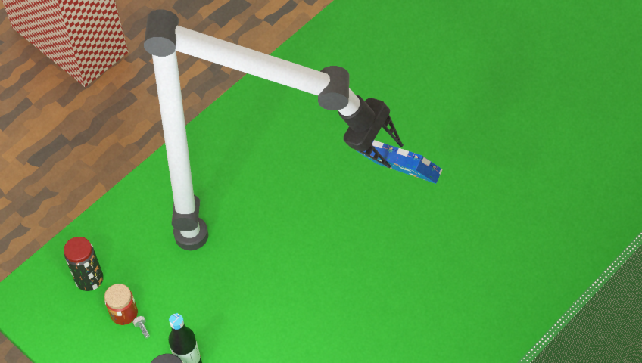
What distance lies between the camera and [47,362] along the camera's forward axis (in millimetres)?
3218

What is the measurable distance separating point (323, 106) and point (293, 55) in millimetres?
852

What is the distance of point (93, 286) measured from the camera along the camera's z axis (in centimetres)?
329.6

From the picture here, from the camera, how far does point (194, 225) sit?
3272mm

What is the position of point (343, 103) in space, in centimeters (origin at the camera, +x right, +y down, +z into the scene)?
(4.6, -16.1, 283.3)

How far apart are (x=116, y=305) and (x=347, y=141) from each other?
69.4 centimetres

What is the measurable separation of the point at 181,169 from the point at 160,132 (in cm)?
138.8

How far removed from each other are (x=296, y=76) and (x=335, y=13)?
0.99m

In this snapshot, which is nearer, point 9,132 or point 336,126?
point 336,126

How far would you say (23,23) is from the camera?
4.58m

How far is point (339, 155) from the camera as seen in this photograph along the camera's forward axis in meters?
3.49

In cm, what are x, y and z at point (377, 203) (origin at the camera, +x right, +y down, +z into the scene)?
(14.0, 5.3, 341.3)

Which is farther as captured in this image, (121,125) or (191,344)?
(121,125)

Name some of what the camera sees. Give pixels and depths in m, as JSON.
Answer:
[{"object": "jar", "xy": [83, 263], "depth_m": 3.202}, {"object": "bottle", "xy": [183, 341], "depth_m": 3.051}]

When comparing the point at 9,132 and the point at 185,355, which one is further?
the point at 9,132

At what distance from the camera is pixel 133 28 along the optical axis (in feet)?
15.39

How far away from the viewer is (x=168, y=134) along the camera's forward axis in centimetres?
297.2

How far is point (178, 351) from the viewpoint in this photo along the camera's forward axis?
3.07 meters
